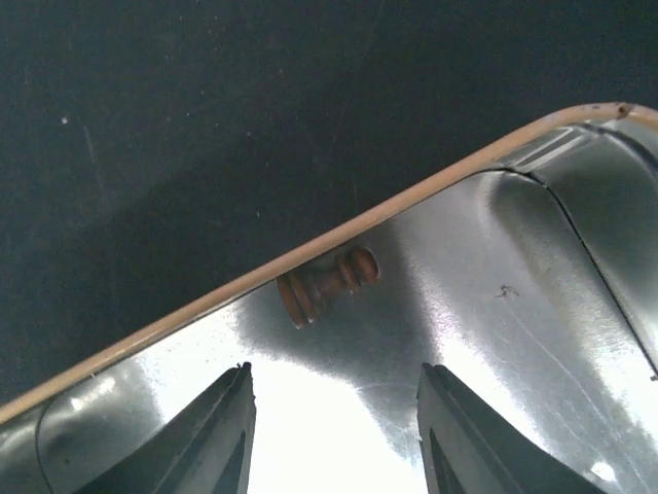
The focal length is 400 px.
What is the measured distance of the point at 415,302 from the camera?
119 millimetres

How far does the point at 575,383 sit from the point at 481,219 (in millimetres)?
53

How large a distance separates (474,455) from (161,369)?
3.99 inches

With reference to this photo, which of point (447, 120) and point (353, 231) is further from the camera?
point (447, 120)

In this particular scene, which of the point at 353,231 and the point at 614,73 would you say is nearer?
the point at 353,231

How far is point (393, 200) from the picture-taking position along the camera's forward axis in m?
0.066

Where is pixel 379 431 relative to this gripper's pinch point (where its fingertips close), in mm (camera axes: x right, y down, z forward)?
(14, 22, 25)

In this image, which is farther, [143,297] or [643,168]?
[143,297]

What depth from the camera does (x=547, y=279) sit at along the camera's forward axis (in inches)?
4.45

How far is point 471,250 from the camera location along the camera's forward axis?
4.58 inches

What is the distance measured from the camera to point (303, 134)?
0.412 feet

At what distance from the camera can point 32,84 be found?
137 millimetres

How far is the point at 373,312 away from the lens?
4.74 inches

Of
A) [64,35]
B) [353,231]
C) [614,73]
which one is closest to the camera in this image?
[353,231]

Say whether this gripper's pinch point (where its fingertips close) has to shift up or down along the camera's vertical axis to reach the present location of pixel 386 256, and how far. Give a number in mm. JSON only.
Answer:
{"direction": "up", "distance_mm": 31}

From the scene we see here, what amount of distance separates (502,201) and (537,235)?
14 mm

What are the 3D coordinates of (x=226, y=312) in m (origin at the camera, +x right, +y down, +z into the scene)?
(-0.031, 0.020, 0.126)

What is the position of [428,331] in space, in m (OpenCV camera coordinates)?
(0.030, 0.025, 0.118)

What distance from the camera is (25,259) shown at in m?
0.137

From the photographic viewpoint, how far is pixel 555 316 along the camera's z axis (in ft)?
0.370

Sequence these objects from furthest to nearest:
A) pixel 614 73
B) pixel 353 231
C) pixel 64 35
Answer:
pixel 64 35 > pixel 614 73 > pixel 353 231

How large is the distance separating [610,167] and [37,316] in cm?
17.1

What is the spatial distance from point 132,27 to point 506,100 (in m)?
0.123

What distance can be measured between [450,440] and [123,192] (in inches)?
4.73

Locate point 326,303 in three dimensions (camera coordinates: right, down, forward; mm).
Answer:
(0, 17, 122)

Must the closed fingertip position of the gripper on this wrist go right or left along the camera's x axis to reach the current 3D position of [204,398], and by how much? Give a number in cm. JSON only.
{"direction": "left", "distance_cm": 2.5}

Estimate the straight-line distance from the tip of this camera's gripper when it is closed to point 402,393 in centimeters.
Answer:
3.3
